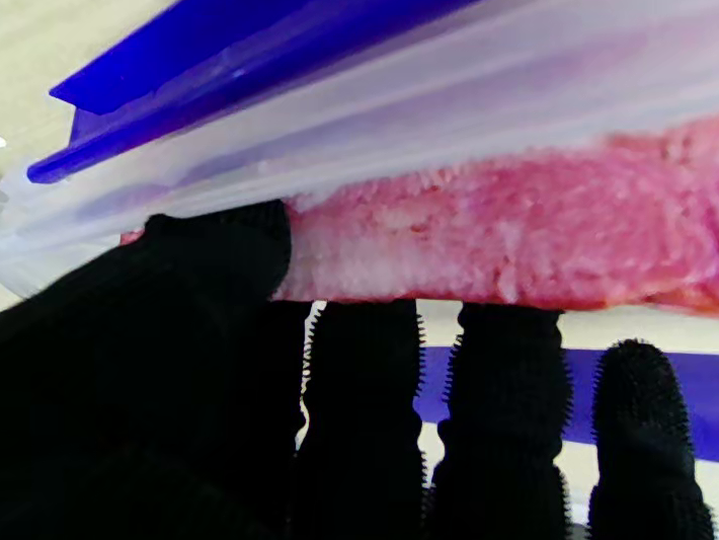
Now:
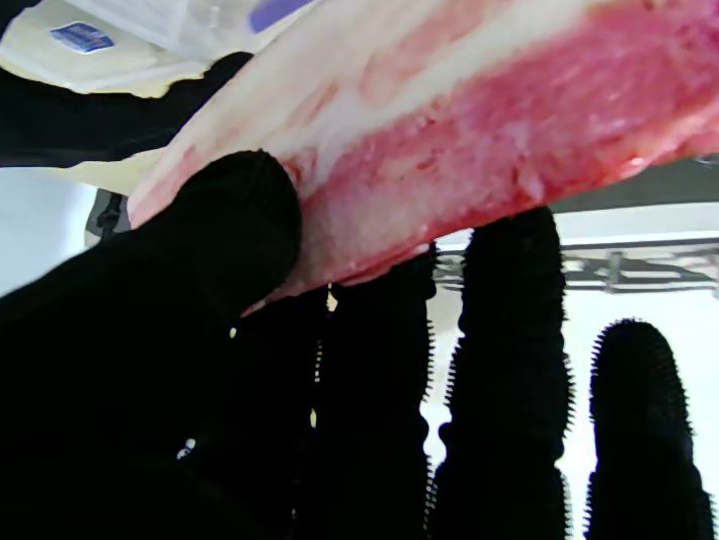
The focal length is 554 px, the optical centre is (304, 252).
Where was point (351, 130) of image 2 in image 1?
moved
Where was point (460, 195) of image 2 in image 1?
moved
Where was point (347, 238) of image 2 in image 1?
moved
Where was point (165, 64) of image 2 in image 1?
hidden
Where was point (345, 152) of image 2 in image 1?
moved
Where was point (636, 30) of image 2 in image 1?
moved
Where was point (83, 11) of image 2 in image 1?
hidden
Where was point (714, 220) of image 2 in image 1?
out of view
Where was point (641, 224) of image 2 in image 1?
out of view
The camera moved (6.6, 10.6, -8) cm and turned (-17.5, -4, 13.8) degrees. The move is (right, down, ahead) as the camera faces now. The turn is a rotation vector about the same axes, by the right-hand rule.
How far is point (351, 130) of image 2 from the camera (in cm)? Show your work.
In image 1: it moved, so can't triangulate
Depth ≈ 10.5 cm
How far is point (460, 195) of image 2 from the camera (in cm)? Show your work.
In image 1: it moved, so can't triangulate
Depth ≈ 9.3 cm
